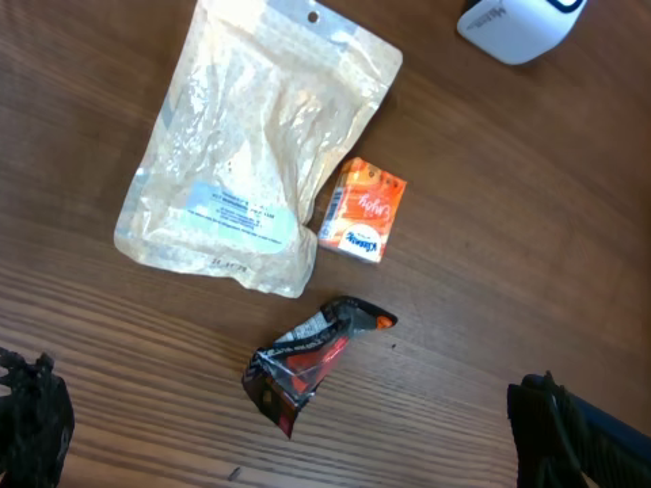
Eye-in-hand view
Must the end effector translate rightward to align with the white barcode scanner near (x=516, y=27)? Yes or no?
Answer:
Yes
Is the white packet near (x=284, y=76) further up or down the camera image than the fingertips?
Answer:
Up
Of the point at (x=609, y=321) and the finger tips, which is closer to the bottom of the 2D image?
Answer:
The finger tips
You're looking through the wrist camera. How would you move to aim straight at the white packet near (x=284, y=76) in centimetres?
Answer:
left: 0.9 / up: 4.1
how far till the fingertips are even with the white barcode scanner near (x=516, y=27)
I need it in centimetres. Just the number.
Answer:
36.3
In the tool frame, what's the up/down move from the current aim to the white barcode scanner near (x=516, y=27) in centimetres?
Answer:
up: 7.5
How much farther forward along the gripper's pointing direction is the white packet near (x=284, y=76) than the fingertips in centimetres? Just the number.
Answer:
27.4
